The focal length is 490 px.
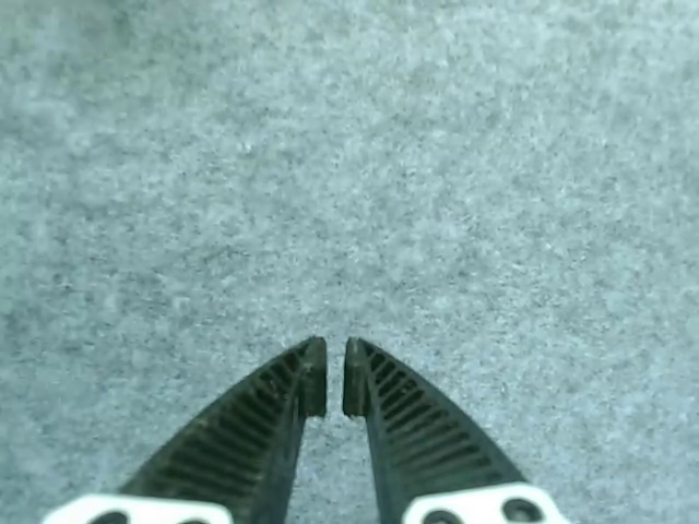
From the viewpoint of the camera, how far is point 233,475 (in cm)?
8.1

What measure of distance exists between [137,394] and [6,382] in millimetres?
37

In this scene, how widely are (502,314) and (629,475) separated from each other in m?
0.073

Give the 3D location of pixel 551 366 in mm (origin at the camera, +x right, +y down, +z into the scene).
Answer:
(65, 35, 169)

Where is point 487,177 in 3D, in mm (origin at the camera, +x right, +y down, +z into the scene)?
(43, -29, 168)

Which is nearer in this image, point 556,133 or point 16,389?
point 16,389

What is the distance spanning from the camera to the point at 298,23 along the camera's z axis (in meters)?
0.161

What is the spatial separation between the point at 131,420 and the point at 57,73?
10.7 centimetres

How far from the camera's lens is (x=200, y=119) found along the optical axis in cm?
15.5

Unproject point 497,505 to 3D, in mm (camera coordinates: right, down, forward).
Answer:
(20, 36, 73)

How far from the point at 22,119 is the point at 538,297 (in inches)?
6.78

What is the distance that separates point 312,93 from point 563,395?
0.433ft

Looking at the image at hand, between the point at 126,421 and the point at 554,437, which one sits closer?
the point at 126,421

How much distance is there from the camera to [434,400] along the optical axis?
10.2 centimetres

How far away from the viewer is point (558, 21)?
6.89 inches

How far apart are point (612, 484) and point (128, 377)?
0.538 ft

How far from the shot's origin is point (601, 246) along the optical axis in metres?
0.174

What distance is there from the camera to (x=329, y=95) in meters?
0.161

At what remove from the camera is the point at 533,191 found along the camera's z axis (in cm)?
17.1

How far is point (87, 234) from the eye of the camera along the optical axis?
148mm
